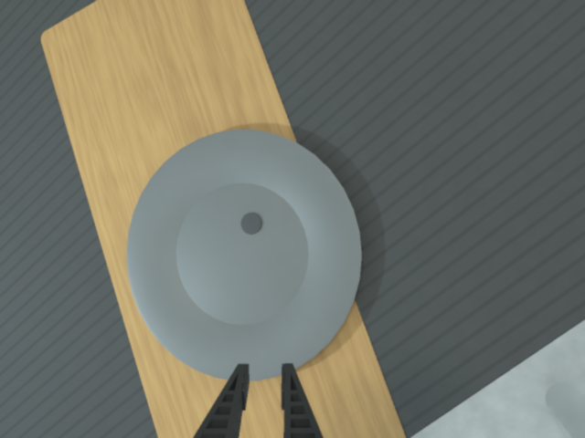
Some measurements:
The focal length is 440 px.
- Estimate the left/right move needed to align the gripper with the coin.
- Should be 3.1 centimeters left.
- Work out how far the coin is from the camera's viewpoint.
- I'd say 47.5 centimeters.
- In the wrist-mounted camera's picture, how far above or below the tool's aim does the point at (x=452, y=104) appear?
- 10.4 centimeters up in the tool frame.
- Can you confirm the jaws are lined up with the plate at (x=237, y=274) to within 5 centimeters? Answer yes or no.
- no
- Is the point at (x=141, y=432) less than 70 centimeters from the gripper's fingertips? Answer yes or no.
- yes
